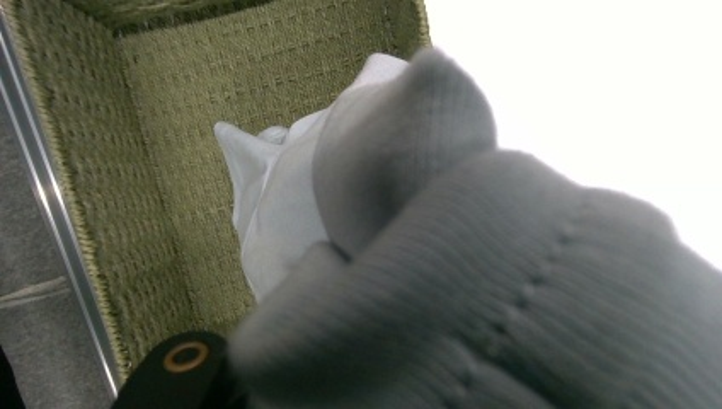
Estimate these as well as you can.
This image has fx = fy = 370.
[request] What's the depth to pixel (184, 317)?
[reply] approx. 33.9 centimeters
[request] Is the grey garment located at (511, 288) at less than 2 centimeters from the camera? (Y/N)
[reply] N
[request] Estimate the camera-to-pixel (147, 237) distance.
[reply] approx. 30.7 centimeters
